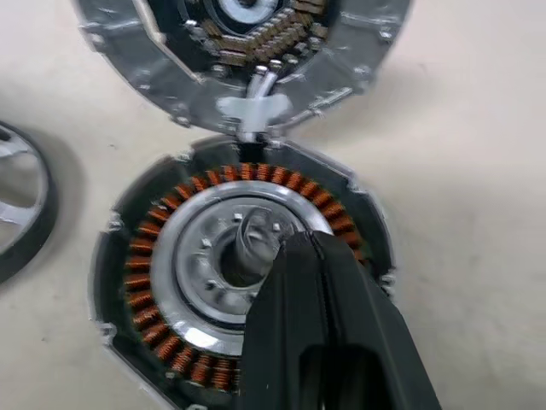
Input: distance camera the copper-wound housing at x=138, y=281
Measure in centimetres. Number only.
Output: 10.8
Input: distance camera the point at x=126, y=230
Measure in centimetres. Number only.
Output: 11.5
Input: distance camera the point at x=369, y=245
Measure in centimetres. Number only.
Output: 11.2
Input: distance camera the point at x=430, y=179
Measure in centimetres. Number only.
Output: 15.0
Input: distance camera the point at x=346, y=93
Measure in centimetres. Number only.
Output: 11.8
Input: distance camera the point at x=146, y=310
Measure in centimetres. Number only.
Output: 10.4
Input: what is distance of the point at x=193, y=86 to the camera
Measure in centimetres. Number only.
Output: 11.3
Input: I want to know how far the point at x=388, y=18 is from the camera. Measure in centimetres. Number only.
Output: 10.1
